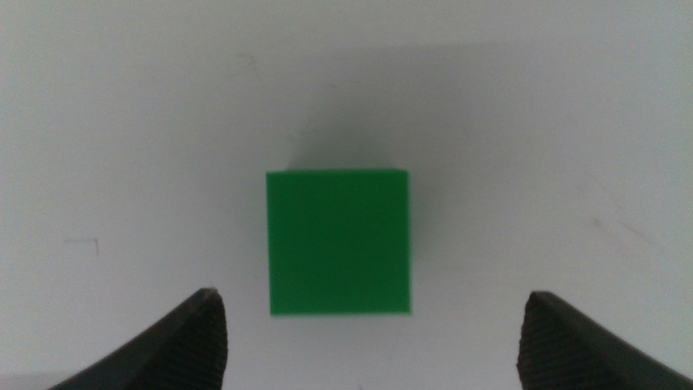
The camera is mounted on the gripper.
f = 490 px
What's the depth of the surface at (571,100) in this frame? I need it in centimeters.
21.8

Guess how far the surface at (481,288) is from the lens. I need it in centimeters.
22.1

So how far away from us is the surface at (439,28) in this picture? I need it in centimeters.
21.7

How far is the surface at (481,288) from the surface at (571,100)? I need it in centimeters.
9.3

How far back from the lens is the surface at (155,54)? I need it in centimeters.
21.8

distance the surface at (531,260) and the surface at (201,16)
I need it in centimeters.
18.2

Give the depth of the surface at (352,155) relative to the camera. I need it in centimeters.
21.9

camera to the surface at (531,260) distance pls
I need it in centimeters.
22.0

